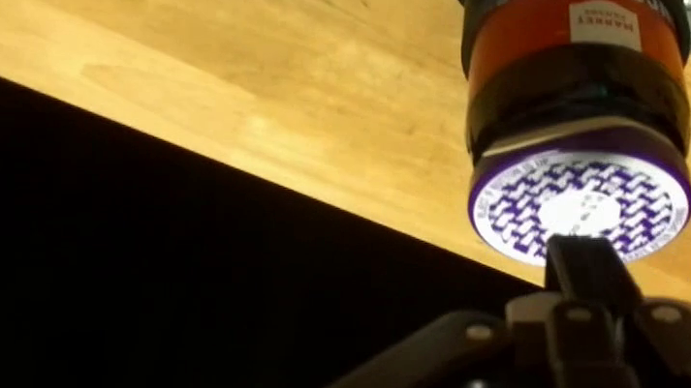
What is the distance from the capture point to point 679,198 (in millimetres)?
190

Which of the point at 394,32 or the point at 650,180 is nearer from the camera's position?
the point at 650,180

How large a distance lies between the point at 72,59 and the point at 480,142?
10.16 inches

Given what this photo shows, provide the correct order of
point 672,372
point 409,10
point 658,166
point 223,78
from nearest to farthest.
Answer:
1. point 672,372
2. point 658,166
3. point 409,10
4. point 223,78

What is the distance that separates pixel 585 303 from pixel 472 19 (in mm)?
140

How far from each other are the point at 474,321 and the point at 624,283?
3.8cm

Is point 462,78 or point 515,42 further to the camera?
point 462,78

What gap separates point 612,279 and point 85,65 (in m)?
0.32

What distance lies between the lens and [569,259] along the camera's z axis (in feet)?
0.49

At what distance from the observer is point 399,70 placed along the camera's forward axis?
1.172 feet

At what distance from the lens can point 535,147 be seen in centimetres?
18.7

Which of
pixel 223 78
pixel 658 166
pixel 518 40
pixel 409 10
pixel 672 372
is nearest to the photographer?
pixel 672 372

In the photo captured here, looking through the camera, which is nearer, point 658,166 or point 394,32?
point 658,166

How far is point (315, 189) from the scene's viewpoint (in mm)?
455

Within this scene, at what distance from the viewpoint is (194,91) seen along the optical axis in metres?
0.39

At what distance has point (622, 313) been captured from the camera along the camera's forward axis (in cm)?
13.0

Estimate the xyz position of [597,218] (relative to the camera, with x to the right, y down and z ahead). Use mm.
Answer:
(75, 7, 204)

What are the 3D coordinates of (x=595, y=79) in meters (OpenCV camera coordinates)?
(0.070, -0.032, 0.191)

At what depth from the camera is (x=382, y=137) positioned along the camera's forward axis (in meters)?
0.40

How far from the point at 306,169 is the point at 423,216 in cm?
8.2

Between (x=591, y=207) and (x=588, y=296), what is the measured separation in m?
0.07

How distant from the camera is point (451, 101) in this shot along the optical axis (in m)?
0.37

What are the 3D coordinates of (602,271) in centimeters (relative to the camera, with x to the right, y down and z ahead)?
(5.4, 1.7, 14.5)
